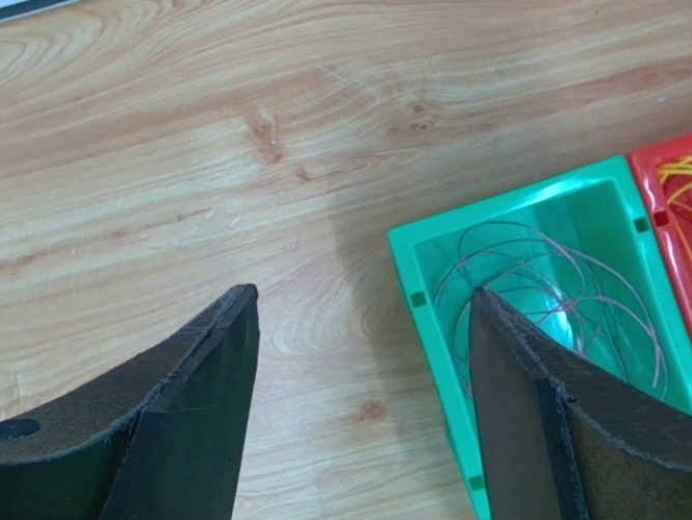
Distance between the spot at pixel (44,319) and the spot at pixel (675,31) please
Report lengths in centimeters. Answer in JSON.
=> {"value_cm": 41.3}
How far apart are the spot at pixel (101,96) and the spot at pixel (139,69) in real space, point to point in centimeters? Answer in JSON.
=> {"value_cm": 2.8}
Distance from camera: which is greater, the spot at pixel (101,96) or the spot at pixel (189,396)? Answer in JSON.
=> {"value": "spot at pixel (101,96)"}
What's the depth to the spot at pixel (519,139) in centimeters? Answer in JSON.
=> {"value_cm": 39.5}
Find the distance between the spot at pixel (189,396) and the spot at pixel (129,270). Report lengths in centimeters. Answer in JSON.
=> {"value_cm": 32.4}
Along the viewing direction, how far away is the spot at pixel (44,319) in centimeters? Answer in JSON.
=> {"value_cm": 40.1}
